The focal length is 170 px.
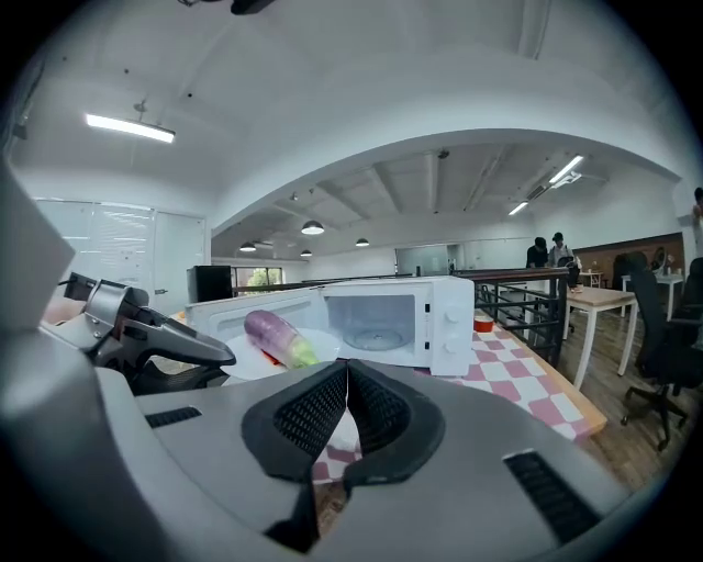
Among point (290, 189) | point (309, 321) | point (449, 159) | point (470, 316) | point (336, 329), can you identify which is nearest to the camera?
point (470, 316)

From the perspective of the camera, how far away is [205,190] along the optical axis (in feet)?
7.66

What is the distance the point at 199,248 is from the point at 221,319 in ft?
10.95

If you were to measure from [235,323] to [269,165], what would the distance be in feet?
8.00

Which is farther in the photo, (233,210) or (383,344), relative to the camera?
(233,210)

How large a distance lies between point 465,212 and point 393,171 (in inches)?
127.12

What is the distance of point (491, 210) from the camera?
4.51 metres

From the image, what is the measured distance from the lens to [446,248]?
17.059 ft

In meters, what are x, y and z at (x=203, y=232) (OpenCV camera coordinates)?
(-2.741, -0.843, 2.415)

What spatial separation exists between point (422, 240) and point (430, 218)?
837 mm

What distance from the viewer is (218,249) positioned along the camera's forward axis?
4314 mm

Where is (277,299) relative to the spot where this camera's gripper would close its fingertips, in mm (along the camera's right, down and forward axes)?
(-180, 1, 289)

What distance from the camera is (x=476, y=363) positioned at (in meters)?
0.38

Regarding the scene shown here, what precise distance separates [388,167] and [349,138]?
2447 mm

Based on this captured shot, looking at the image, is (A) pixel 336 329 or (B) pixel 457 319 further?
(A) pixel 336 329

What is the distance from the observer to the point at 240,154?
2.24 m

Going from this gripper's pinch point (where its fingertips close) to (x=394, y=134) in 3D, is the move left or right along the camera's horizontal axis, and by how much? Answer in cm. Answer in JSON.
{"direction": "right", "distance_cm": 39.3}

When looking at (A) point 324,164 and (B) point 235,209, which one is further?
(B) point 235,209

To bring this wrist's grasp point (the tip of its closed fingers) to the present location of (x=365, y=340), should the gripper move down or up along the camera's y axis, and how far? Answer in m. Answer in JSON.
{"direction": "down", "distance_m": 0.169}

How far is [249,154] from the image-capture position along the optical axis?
2.10 metres

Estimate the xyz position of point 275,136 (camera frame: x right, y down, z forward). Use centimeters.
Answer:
(-110.6, -204.2, 184.1)

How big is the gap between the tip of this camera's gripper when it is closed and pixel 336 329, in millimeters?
547

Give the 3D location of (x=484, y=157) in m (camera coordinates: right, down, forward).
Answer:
(2.828, -2.553, 2.480)

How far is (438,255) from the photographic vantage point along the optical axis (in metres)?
5.29

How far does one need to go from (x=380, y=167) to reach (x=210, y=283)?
12.696 ft

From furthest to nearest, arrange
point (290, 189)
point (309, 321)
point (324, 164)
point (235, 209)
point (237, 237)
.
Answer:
point (237, 237) > point (235, 209) > point (290, 189) > point (324, 164) > point (309, 321)

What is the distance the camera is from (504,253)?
450.4 cm
